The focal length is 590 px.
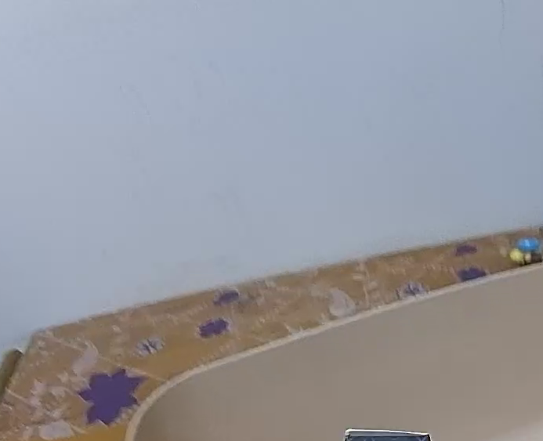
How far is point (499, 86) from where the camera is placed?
55.5cm

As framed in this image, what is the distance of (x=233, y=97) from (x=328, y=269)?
0.653 ft

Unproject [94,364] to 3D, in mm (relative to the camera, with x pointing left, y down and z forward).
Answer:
(169, 127, 519)

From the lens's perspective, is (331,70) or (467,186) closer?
(331,70)

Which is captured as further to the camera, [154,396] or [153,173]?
[153,173]

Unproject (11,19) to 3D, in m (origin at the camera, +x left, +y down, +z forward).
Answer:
(0.255, -0.200, 0.502)

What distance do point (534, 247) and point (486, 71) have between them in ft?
0.607

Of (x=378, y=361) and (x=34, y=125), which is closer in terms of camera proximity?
(x=378, y=361)

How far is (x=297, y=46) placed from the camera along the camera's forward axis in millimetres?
534

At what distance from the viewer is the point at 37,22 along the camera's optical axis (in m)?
0.506

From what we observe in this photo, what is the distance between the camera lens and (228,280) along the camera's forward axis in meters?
0.608

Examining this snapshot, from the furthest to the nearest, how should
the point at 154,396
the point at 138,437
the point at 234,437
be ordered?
the point at 234,437
the point at 154,396
the point at 138,437

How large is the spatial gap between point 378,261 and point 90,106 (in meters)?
0.329

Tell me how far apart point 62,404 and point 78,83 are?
0.290 metres

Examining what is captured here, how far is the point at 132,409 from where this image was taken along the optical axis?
442 millimetres

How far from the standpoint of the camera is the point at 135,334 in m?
0.553

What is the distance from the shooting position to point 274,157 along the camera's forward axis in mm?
568

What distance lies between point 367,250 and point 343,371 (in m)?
0.338

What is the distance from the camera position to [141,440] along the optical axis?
22.9cm

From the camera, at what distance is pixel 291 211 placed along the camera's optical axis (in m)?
0.587

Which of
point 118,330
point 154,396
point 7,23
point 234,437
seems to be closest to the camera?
point 154,396

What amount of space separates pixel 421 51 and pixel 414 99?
0.049m

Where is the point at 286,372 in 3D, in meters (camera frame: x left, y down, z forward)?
(-0.006, 0.071, 0.270)
